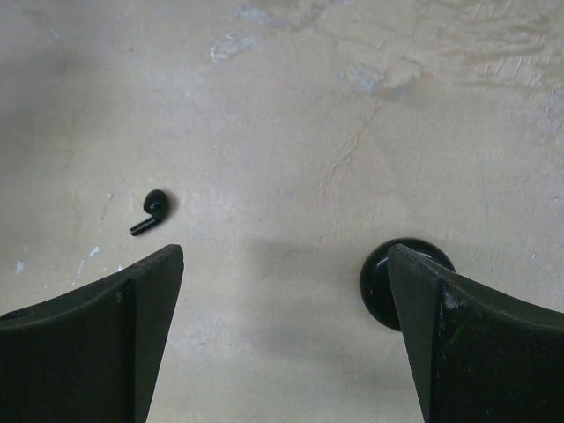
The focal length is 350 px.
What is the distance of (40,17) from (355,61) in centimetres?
20.2

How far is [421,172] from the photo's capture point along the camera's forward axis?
0.191m

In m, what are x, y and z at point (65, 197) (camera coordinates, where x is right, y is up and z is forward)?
(-0.141, 0.012, 0.218)

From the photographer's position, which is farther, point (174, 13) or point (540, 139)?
point (174, 13)

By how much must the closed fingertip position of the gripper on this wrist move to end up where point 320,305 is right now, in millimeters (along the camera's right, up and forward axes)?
(20, -35, 49)

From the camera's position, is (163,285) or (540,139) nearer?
(163,285)

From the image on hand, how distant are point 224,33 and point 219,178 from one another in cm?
8.6

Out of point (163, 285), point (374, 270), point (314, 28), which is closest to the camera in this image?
point (163, 285)

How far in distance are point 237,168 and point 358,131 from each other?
0.238 ft

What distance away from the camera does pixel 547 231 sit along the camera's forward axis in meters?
0.183

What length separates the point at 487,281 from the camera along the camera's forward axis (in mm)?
187

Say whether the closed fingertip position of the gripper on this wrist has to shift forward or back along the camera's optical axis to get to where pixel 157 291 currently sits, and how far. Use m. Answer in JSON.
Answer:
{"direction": "back", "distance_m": 0.029}

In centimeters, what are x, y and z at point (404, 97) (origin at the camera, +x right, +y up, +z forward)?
(6.5, 6.6, 19.1)

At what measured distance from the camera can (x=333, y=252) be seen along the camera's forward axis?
19.7 cm

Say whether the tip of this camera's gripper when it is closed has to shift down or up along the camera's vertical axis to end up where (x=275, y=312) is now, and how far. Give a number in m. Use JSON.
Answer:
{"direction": "down", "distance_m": 0.040}

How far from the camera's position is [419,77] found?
190mm

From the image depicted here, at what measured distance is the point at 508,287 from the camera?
0.610ft

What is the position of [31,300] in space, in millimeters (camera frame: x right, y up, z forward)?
(-167, -55, 222)

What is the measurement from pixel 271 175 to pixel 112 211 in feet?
0.338

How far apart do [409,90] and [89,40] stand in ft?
0.648

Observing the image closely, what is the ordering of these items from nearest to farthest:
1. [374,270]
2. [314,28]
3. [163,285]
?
[163,285] → [374,270] → [314,28]

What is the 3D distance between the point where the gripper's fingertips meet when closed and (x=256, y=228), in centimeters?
5.6

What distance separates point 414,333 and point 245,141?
0.450 feet

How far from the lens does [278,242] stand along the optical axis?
0.660 ft

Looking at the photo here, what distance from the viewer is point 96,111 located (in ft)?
0.704

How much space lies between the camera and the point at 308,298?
200mm

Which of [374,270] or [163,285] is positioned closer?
[163,285]
